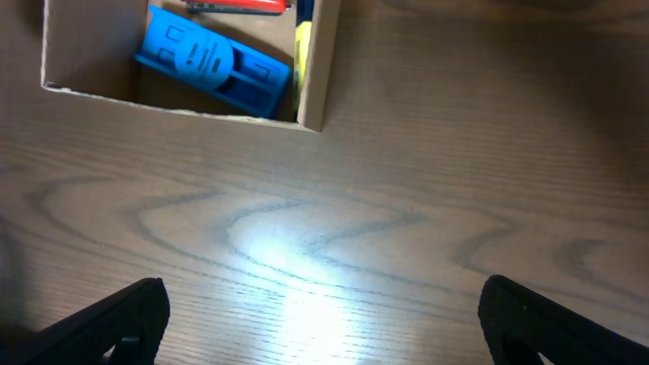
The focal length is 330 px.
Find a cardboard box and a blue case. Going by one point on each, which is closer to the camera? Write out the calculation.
Cardboard box: pixel (95, 28), depth ~ 26.1 cm
Blue case: pixel (244, 77), depth ~ 28.9 cm
Compare the depths: 26.1 < 28.9
Closer: cardboard box
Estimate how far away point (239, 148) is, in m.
0.321
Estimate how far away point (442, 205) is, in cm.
30.6
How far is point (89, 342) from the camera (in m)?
0.067
